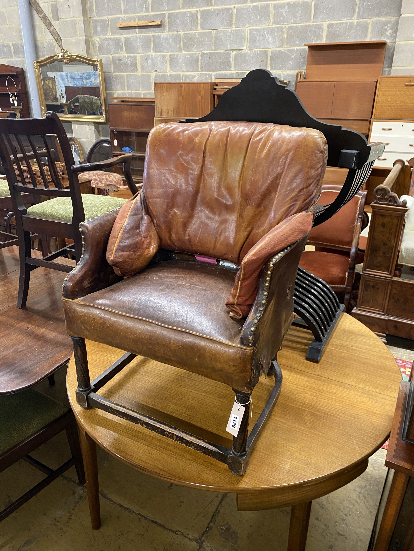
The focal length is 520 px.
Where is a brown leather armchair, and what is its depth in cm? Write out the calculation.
Pixel: (200, 298)
Opposite edges: (134, 422), (258, 124)
Size in the image = sqrt((258 - 134)^2 + (422 - 124)^2) = 323 px
True size ≈ 97.7 cm
Distance from the camera = focal length * true size / size in the image = 520 * 97.7 / 323 = 157.3 cm
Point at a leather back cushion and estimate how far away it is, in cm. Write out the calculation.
Pixel: (228, 183)
Opposite edges: (147, 201), (326, 161)
Size in the image = sqrt((326 - 147)^2 + (201 - 161)^2) = 183 px
True size ≈ 60.5 cm
Distance from the camera = focal length * true size / size in the image = 520 * 60.5 / 183 = 171.9 cm
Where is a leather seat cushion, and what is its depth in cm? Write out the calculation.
Pixel: (169, 319)
Opposite edges: (63, 300), (252, 349)
Size in the image = sqrt((252 - 63)^2 + (349 - 300)^2) = 195 px
True size ≈ 53.9 cm
Distance from the camera = focal length * true size / size in the image = 520 * 53.9 / 195 = 143.7 cm
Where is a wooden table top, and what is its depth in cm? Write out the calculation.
Pixel: (290, 438)
Opposite edges: (83, 427), (392, 410)
Size in the image = sqrt((392 - 83)^2 + (427 - 410)^2) = 309 px
True size ≈ 90.1 cm
Distance from the camera = focal length * true size / size in the image = 520 * 90.1 / 309 = 151.6 cm
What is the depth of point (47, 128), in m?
1.989
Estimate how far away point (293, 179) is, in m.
1.587
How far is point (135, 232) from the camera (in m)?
1.702
